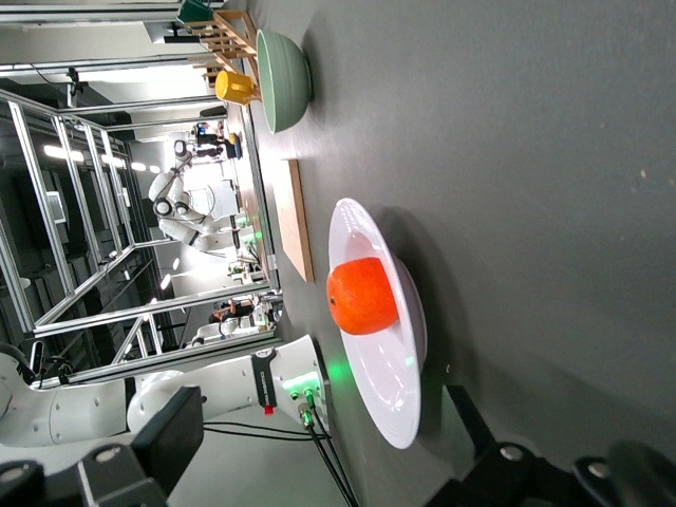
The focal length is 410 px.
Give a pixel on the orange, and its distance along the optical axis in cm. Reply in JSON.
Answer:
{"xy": [362, 296], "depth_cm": 32.8}

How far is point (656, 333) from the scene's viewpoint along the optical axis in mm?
137

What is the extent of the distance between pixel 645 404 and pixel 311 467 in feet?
2.787

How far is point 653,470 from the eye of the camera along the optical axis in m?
0.147

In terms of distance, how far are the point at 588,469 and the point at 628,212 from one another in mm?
88

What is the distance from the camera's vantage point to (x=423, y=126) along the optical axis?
0.269m

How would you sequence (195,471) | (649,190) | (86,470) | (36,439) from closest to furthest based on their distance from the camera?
(86,470) < (649,190) < (36,439) < (195,471)

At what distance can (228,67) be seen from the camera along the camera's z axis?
3.599 feet

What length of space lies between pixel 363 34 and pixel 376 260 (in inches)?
7.45

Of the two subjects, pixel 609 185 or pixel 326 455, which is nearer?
pixel 609 185

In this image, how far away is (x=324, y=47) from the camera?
1.479 ft

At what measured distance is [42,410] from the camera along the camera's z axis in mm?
752

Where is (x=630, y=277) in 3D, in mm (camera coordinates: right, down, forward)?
(102, 8, 143)

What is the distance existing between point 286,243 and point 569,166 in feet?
2.822

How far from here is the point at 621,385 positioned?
0.154 meters

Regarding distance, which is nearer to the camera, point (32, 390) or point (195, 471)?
point (32, 390)

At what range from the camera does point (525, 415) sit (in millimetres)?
215

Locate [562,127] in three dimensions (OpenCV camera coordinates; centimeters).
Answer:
(8.7, -5.0, 16.0)
